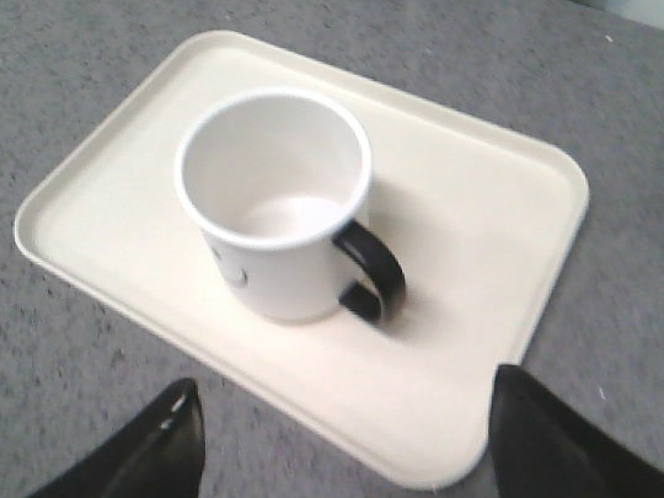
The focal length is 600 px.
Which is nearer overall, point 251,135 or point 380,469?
point 380,469

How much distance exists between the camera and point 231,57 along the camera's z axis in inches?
18.43

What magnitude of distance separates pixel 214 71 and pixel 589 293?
1.010ft

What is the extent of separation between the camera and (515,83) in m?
0.438

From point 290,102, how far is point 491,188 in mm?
147

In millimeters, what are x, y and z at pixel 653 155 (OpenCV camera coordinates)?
(208, -60, 392)

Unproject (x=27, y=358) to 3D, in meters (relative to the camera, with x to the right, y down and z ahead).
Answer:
(-0.169, 0.061, 0.342)

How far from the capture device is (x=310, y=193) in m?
0.386

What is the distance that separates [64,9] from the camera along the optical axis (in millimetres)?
519

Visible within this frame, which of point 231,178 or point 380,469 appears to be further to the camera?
point 231,178

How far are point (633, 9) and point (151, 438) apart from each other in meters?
0.503

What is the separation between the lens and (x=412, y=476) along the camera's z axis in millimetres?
291

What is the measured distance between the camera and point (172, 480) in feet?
0.308

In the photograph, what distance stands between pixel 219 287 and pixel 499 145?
0.203 metres

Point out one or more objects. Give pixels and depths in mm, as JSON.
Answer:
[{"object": "mug", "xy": [273, 204], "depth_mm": 388}, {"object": "handle", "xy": [371, 276], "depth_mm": 284}]

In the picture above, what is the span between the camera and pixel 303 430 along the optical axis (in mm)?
309

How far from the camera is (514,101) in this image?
0.428 meters

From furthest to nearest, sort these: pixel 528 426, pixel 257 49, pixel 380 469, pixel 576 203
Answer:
pixel 257 49
pixel 576 203
pixel 380 469
pixel 528 426
